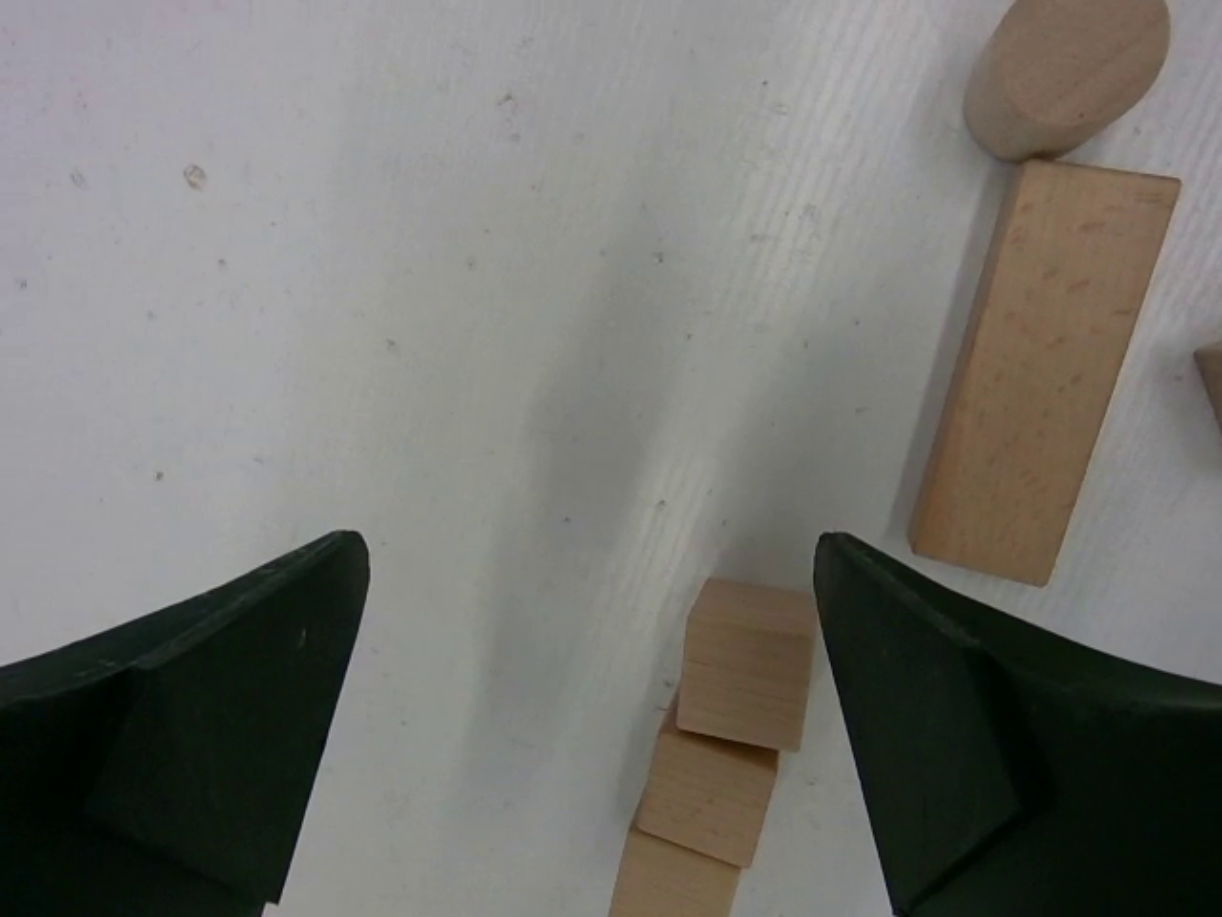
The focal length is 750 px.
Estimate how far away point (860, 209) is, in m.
0.18
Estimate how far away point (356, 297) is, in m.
0.22
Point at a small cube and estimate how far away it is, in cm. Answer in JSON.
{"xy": [669, 879], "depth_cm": 18.6}
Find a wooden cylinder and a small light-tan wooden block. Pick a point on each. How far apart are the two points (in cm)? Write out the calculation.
Wooden cylinder: pixel (1066, 65), depth ≈ 14.1 cm
Small light-tan wooden block: pixel (1079, 230), depth ≈ 15.8 cm
Offset in the image plane ≈ 2.9 cm
Depth offset = 15.8 - 14.1 = 1.7 cm
Total distance = sqrt(offset in the image plane^2 + depth offset^2) = sqrt(2.9^2 + 1.7^2) = 3.4 cm
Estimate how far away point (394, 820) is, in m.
0.25
